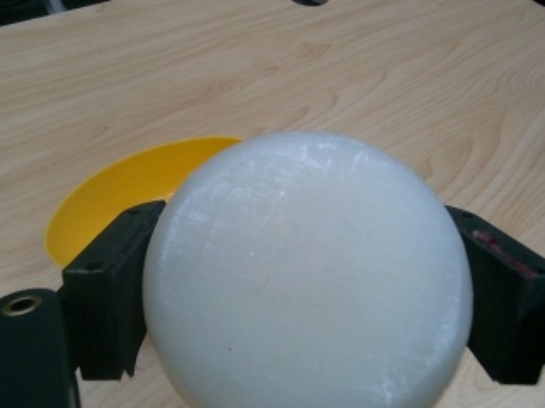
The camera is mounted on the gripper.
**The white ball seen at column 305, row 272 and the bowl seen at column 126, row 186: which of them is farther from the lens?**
The bowl

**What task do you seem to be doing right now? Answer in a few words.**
Gripping a rounded object

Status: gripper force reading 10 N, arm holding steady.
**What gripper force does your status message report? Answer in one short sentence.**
The reported gripper force is 10 N.

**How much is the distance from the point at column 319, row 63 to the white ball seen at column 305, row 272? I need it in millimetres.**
About 324 millimetres

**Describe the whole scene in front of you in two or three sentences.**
A smooth, round, whitish object fills much of the view, held between two dark gripper fingers. Behind it to the left is a yellow dish-like object, partly hidden. Both are seen against a light tabletop with a wood-grain pattern.

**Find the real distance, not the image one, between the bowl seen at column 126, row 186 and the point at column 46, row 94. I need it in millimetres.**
About 162 millimetres

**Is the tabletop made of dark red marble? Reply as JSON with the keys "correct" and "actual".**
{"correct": false, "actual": "light wood-grain surface"}

